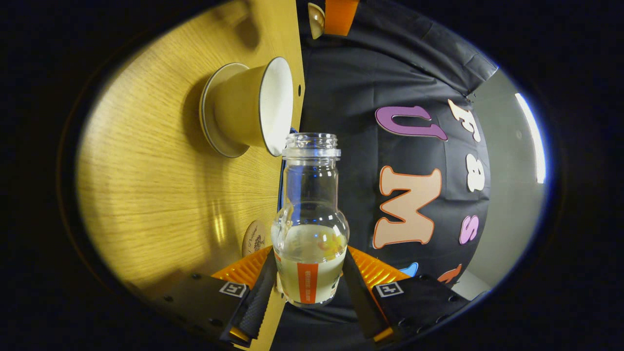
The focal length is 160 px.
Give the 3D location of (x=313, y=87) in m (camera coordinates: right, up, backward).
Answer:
(0.005, 0.496, -0.620)

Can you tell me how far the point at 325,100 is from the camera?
1.987ft

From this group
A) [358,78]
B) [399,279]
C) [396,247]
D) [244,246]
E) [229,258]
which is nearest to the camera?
[399,279]

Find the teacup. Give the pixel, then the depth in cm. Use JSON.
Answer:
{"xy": [253, 107], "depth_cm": 7.4}

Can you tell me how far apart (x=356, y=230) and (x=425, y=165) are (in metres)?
0.417

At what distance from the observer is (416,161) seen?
53.2cm

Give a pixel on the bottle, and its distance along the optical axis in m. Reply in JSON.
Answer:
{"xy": [310, 219], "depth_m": 0.090}

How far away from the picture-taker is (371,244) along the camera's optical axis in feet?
1.671

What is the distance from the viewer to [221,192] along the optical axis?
13.3 cm

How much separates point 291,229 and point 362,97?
717mm

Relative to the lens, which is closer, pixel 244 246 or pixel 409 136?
pixel 244 246

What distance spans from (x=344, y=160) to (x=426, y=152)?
0.376 m

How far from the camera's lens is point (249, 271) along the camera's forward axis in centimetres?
8.3

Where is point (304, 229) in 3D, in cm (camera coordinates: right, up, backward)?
(-0.5, -3.4, -8.9)

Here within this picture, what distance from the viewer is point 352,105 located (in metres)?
0.588

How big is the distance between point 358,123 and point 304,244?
60.6 centimetres

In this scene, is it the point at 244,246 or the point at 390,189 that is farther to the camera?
the point at 390,189

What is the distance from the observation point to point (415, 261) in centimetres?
47.3

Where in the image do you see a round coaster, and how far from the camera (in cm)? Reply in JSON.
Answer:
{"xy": [254, 238], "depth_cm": 20.3}

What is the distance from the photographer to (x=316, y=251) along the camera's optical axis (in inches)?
3.36
